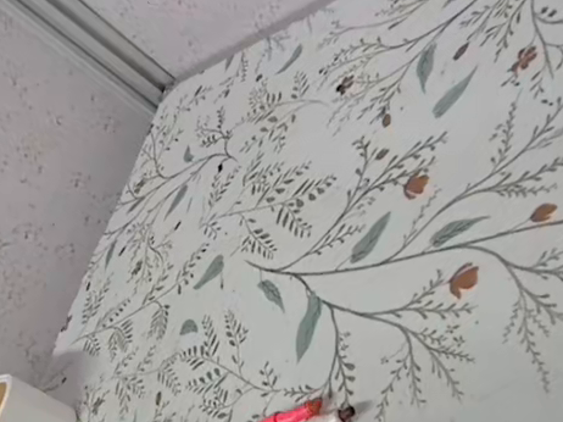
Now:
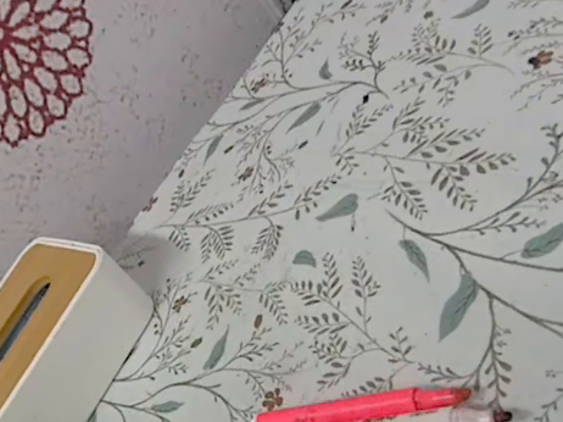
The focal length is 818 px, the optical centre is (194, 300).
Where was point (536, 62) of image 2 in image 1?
[342, 88]
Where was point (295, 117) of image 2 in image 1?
[169, 203]
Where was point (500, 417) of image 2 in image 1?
[345, 415]
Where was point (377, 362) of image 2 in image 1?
[252, 401]
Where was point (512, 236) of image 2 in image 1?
[341, 247]
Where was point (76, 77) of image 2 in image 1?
out of view
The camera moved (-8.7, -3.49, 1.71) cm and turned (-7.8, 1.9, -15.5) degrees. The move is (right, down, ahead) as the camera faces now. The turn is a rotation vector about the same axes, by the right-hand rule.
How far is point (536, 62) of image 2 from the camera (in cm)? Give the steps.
Match in image 1: (342, 88)
Lens distortion: small, but non-square pixels can throw off triangulation
Estimated depth: about 48.8 cm
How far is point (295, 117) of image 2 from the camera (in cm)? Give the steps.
Match in image 1: (169, 203)
Lens distortion: small, but non-square pixels can throw off triangulation
Estimated depth: about 63.1 cm
